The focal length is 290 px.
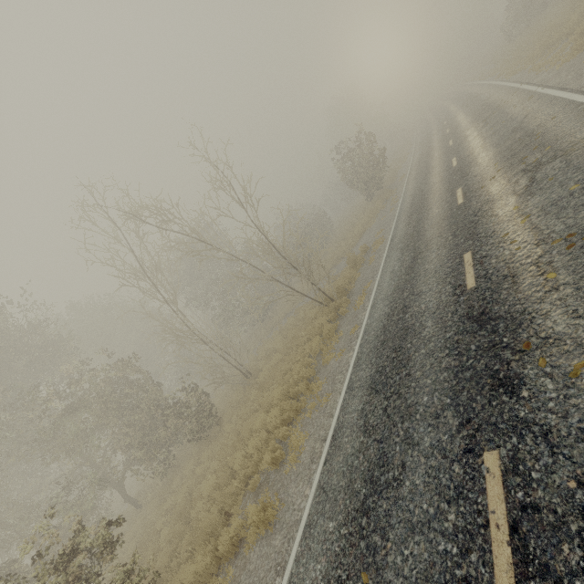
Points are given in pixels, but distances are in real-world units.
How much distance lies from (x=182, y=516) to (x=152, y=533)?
83.3 inches

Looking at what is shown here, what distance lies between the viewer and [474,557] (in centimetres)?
291

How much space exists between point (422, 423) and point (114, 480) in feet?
64.9

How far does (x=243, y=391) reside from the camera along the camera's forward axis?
15602 millimetres

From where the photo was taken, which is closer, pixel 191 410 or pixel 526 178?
pixel 526 178

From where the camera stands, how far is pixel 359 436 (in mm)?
5695

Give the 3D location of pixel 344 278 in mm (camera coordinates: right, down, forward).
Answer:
(2693, -679, 14984)

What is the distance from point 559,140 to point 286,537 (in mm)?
11209

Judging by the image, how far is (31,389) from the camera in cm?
1279

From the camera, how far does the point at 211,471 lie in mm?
11461

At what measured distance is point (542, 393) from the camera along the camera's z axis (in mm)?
3479

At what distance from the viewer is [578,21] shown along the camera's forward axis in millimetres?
13523

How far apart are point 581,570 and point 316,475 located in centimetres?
442

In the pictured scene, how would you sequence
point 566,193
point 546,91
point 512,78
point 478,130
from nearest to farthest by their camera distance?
point 566,193
point 546,91
point 478,130
point 512,78

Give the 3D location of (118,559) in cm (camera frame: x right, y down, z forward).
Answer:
(-783, 1206, 1315)

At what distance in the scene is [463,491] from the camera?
3.43 m

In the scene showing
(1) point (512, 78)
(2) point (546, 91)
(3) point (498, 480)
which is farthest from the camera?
(1) point (512, 78)

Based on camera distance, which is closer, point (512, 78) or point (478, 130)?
point (478, 130)

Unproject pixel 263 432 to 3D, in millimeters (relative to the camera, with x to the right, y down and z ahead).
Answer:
(-955, 4654, 9703)

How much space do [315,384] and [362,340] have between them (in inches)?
88.8

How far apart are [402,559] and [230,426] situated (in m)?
10.8

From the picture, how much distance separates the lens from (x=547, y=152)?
7469 mm

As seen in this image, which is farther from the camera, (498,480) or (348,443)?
(348,443)
